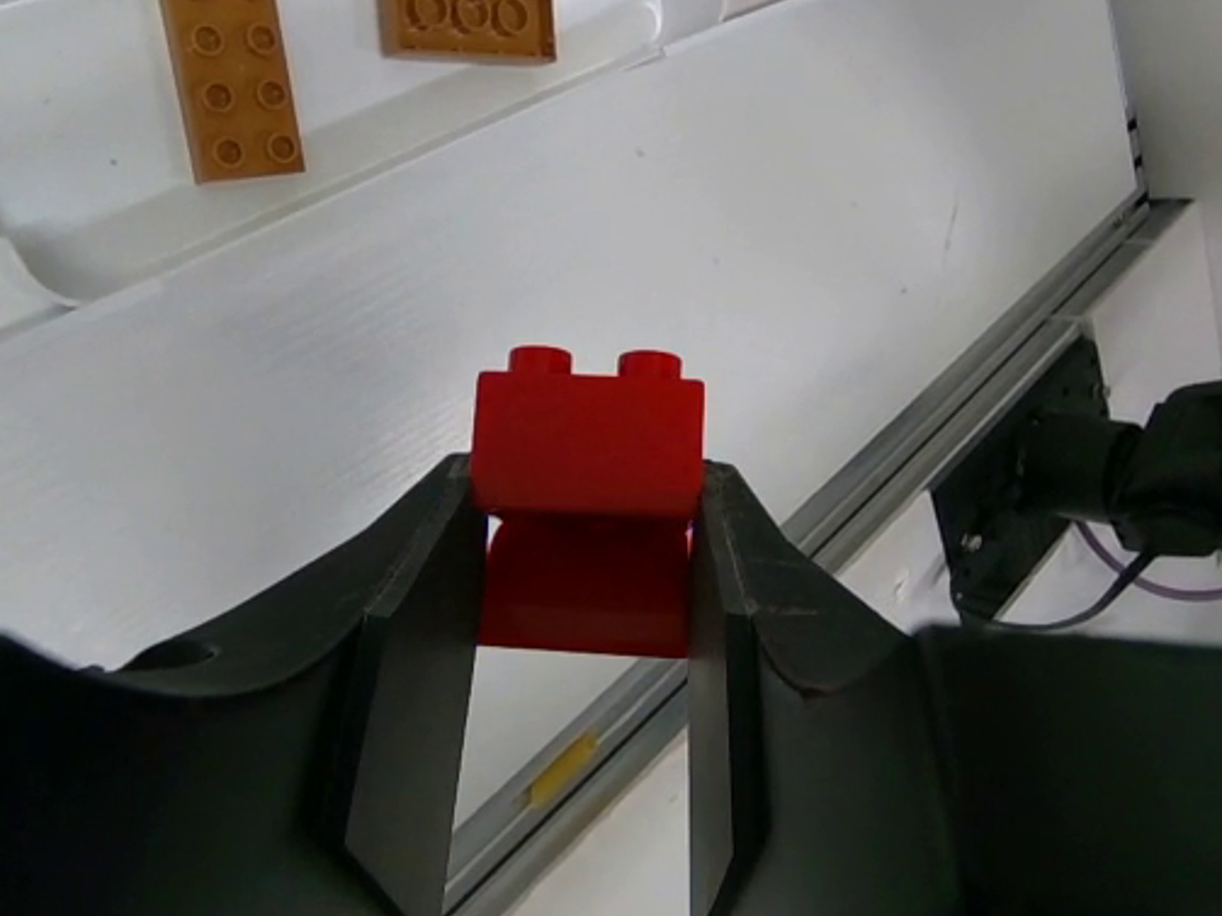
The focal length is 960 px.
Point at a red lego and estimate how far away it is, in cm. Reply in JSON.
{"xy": [586, 462], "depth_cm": 13.0}
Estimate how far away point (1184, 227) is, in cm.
71.5
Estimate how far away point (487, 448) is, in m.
0.131
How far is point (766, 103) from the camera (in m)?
0.439
